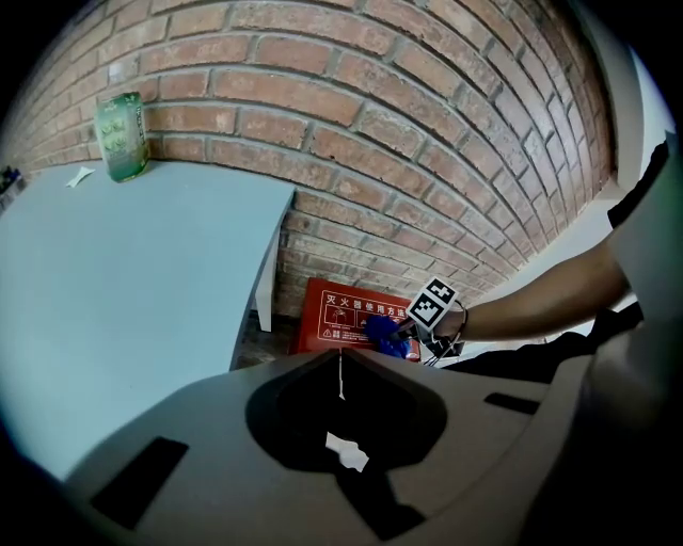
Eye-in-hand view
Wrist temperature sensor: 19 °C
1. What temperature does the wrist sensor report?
19 °C
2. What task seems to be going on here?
Someone seems to be using hand-held grippers to record a manipulation task near a table.
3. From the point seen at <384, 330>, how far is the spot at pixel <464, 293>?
approximately 0.518 m
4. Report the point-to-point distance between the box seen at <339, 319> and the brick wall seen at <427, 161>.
approximately 0.395 m
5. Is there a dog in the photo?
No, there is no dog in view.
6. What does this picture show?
A fisheye view from a gripper shows a pale table with a green can on it, a brick wall, a red box with Chinese writing, and a person's arm by a device with black-and-white square markers.
